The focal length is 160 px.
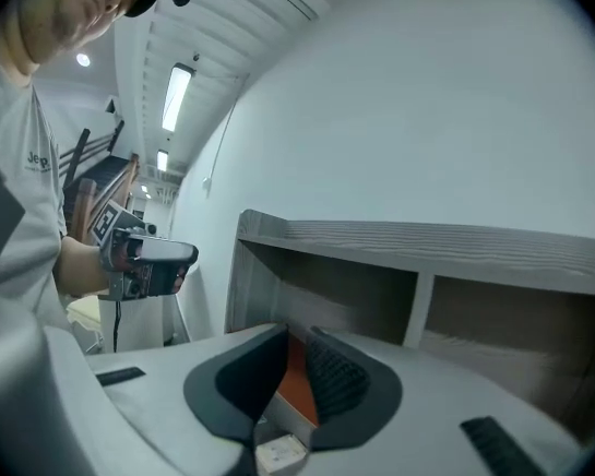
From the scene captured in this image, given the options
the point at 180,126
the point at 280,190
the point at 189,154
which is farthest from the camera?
the point at 189,154

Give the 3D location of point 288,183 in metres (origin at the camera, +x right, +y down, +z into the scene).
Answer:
(-0.024, -0.152, 0.447)

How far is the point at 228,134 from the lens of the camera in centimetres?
105.5

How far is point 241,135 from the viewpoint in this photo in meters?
0.822

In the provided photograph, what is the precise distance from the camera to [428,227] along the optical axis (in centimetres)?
17.4

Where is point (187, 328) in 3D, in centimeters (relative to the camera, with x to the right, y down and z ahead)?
(-96.5, 79.2, 117.7)

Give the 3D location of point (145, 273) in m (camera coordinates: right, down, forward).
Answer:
(-0.244, 0.057, 0.206)

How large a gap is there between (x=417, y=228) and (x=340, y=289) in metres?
0.165

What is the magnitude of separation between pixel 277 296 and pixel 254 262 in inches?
4.46

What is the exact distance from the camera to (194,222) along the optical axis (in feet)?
4.356

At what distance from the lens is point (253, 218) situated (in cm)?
33.6

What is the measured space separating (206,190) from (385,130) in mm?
1293

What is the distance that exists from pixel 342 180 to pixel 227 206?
0.623 metres

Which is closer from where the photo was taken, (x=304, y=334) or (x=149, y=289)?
(x=149, y=289)

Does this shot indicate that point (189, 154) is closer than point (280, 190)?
No

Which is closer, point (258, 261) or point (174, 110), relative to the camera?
point (258, 261)

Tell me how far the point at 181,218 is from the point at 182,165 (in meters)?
2.412

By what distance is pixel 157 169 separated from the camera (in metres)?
3.407

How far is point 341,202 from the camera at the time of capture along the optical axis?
0.319 meters

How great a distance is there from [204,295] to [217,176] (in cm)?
76.8

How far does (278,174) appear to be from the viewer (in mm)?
491

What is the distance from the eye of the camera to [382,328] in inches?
8.62

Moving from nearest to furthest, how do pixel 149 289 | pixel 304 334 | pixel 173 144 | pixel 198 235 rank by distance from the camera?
pixel 149 289, pixel 304 334, pixel 198 235, pixel 173 144
